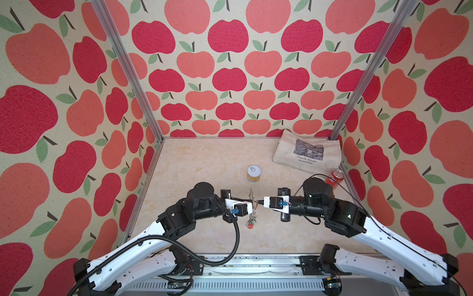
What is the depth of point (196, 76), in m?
0.970
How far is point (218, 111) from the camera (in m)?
1.116
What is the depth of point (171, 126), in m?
1.222
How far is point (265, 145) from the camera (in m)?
1.212
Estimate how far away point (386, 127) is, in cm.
81.1
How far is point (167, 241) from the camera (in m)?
0.448
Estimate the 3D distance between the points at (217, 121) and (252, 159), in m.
0.344
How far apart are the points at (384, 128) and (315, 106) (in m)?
0.375
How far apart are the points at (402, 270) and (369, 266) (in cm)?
7.9
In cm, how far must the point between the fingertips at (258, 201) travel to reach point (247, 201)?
9.8
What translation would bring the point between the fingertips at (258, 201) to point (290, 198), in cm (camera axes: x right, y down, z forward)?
8.7, -2.8, -6.6
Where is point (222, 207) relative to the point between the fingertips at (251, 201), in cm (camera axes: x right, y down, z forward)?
-9.4, -0.1, -7.3
